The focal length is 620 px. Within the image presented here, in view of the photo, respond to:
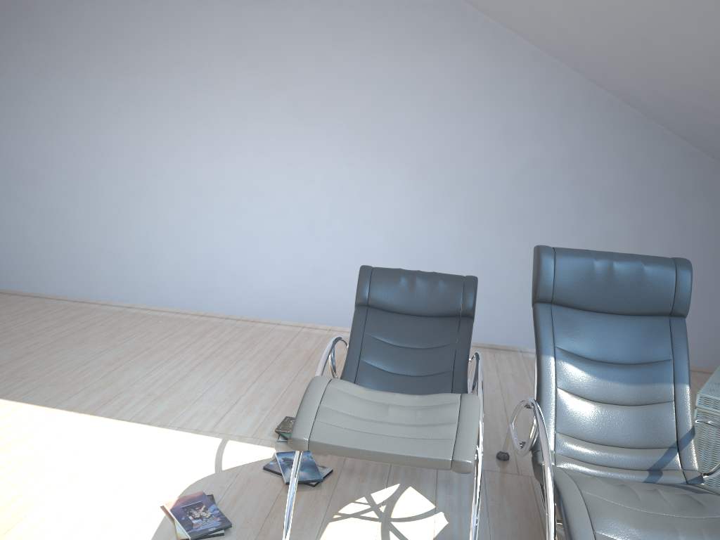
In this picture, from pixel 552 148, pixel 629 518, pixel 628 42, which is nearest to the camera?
pixel 629 518

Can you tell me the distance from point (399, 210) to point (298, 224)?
93cm

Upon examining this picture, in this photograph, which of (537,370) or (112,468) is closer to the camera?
(537,370)

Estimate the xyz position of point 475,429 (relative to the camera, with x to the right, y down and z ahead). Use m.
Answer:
(0.41, 0.57, 2.23)

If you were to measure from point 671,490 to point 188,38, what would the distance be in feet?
16.6

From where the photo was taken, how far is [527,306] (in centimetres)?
551

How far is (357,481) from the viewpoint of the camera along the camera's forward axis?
3175mm

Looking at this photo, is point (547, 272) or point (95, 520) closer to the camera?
point (95, 520)

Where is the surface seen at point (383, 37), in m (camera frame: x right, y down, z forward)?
(0.20, -1.97, 5.29)

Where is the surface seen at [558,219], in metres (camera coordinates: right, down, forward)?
(1.70, -0.44, 5.34)

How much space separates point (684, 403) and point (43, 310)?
5.30 metres

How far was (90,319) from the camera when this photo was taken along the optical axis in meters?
5.59

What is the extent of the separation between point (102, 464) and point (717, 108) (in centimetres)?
409

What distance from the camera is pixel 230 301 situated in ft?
19.4

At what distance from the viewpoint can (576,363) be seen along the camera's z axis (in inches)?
115

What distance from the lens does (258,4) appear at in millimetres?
5400

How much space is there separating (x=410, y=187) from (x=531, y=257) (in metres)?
1.22

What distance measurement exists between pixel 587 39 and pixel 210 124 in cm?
324

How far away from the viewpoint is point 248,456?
335 centimetres

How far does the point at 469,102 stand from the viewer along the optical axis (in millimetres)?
5281

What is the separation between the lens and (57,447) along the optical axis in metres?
3.30

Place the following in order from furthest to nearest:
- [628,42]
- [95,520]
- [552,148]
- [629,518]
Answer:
[552,148] → [628,42] → [95,520] → [629,518]

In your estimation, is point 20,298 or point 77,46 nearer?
point 77,46
